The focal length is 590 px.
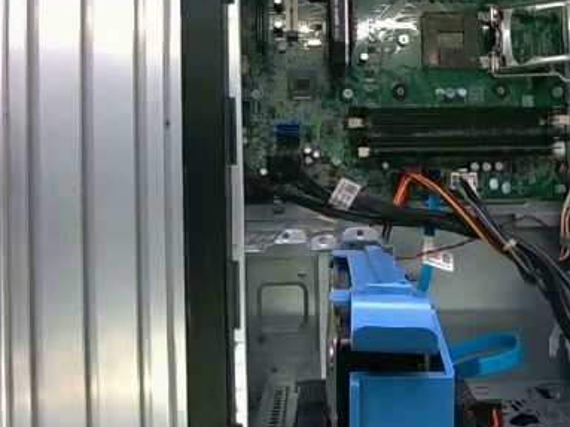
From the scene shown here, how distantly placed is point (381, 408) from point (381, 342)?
13 millimetres

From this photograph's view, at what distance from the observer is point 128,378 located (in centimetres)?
45.7

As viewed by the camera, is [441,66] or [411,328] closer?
[411,328]

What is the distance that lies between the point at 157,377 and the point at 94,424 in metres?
0.059

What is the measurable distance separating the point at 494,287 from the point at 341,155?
0.156 metres

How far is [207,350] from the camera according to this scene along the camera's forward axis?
0.904ft

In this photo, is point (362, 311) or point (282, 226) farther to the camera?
point (282, 226)

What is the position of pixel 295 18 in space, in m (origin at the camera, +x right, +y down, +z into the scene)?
(0.008, -0.138, 0.411)

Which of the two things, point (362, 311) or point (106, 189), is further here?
point (106, 189)

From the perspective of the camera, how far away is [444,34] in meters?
0.419

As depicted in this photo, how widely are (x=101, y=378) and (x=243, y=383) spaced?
0.214 meters

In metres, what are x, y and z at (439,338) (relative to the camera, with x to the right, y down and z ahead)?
(0.032, 0.026, 0.122)

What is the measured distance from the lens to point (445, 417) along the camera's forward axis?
0.377ft

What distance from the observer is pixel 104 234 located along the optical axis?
45.5cm

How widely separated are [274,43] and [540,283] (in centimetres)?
24.6

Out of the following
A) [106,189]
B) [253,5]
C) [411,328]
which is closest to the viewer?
[411,328]

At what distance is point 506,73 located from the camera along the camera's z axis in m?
0.418

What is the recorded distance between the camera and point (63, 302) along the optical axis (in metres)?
0.458

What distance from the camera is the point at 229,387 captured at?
10.97 inches

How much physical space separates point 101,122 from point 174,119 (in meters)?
0.054

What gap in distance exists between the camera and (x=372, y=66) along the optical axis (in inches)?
16.65

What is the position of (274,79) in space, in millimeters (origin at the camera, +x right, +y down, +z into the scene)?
(-7, -97, 426)

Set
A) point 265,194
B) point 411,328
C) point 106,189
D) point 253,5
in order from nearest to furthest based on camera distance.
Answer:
point 411,328 < point 265,194 < point 253,5 < point 106,189
